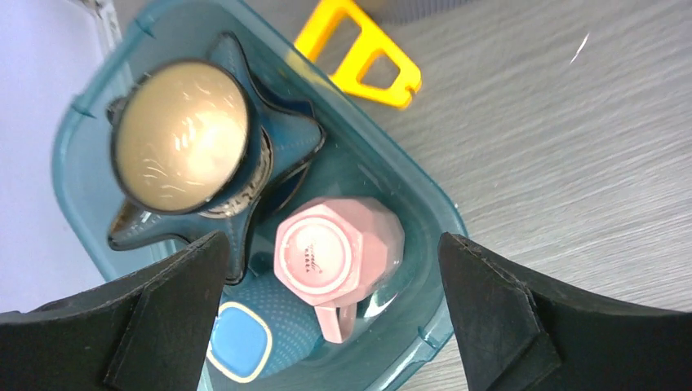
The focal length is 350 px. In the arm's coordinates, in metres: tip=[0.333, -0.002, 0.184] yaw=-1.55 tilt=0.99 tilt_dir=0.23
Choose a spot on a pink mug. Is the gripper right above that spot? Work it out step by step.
Pink mug: pixel (339, 236)
Where the gripper would land: (379, 234)
Gap right in the picture ≈ -0.019 m
Gap up in the picture ≈ -0.001 m
Picture right, in the arm's axes = (cos(yaw), sin(yaw)) = (cos(-1.55), sin(-1.55)) = (0.021, -1.000)
Picture up, in the arm's axes = (-sin(yaw), cos(yaw)) = (1.000, 0.021)
Move = gap right × picture right + gap up × picture up = -0.019 × (0.021, -1.000) + (-0.001) × (1.000, 0.021) = (-0.001, 0.019) m
Goal = tip + move = (0.333, -0.002) + (-0.001, 0.019) = (0.332, 0.017) m
Length of the move = √((-0.001)² + 0.019²) = 0.019 m
Lined up (within 0.02 m)? 0.019 < 0.02, so yes
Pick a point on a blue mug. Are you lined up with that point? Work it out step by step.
Blue mug: pixel (265, 331)
Where the gripper would land: (379, 234)
Gap right in the picture ≈ -0.073 m
Gap up in the picture ≈ -0.064 m
Picture right, in the arm's axes = (cos(yaw), sin(yaw)) = (cos(-1.55), sin(-1.55)) = (0.021, -1.000)
Picture up, in the arm's axes = (-sin(yaw), cos(yaw)) = (1.000, 0.021)
Move = gap right × picture right + gap up × picture up = -0.073 × (0.021, -1.000) + (-0.064) × (1.000, 0.021) = (-0.066, 0.072) m
Goal = tip + move = (0.333, -0.002) + (-0.066, 0.072) = (0.267, 0.070) m
Length of the move = √((-0.066)² + 0.072²) = 0.098 m
Lined up (within 0.02 m)? 0.098 ≥ 0.02, so no
